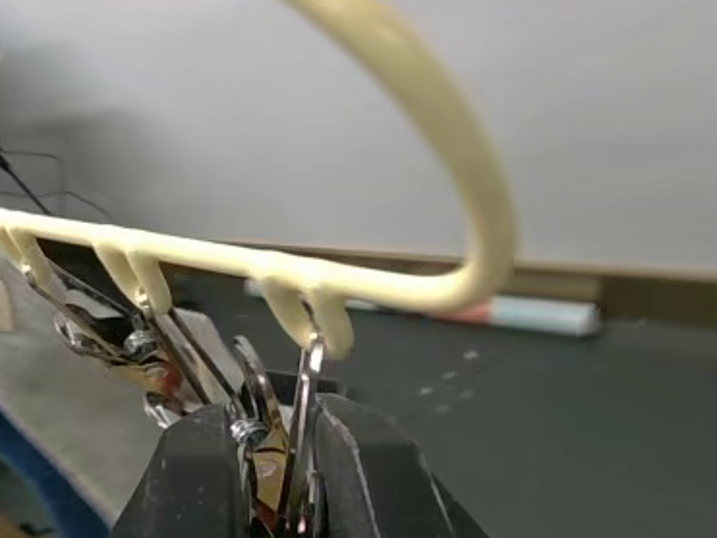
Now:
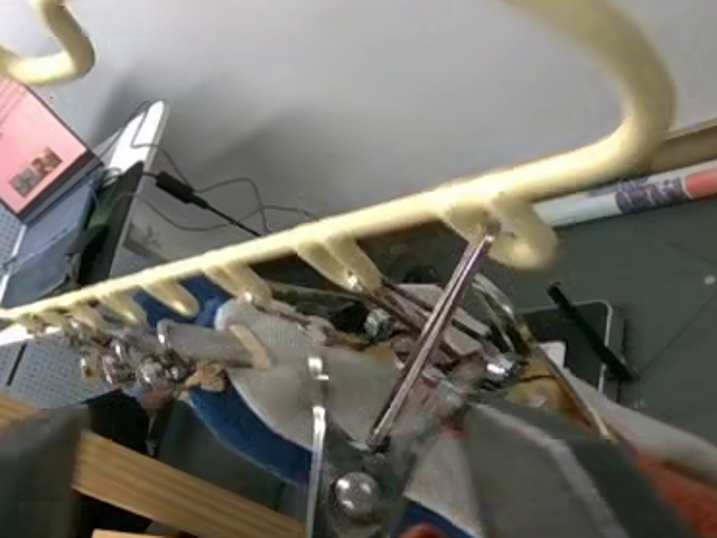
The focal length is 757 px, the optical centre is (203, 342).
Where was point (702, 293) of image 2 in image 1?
[417, 399]
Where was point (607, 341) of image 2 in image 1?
hidden
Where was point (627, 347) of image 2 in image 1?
hidden
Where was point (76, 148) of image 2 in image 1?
out of view
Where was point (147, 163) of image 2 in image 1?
out of view
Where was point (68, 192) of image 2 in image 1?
out of view
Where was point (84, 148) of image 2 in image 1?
out of view
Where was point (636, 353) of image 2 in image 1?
hidden
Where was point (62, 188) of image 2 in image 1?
out of view
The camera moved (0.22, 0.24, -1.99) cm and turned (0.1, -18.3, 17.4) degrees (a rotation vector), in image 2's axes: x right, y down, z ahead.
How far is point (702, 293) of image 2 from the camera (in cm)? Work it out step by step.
Same point in image 1: (417, 399)
Lens distortion: too large to triangulate
Depth ~ 103.0 cm
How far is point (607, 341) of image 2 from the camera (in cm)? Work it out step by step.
Same point in image 1: hidden, so can't triangulate
Depth ~ 104.7 cm
